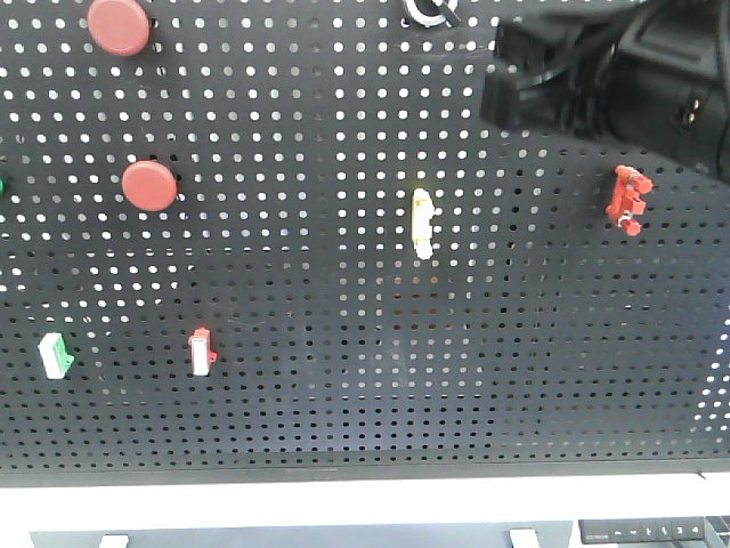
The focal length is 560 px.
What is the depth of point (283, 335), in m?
0.504
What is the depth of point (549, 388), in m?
0.541
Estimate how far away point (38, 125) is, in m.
0.415
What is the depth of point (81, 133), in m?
0.419
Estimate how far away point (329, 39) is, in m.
0.397
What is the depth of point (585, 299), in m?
0.502
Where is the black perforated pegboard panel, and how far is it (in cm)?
(243, 242), 46.2 cm
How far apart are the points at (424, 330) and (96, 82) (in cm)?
32.7
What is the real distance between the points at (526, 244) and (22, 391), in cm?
47.6
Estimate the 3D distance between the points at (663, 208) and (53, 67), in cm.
48.0
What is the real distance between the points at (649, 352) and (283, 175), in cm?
37.2
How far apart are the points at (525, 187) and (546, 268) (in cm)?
7.7
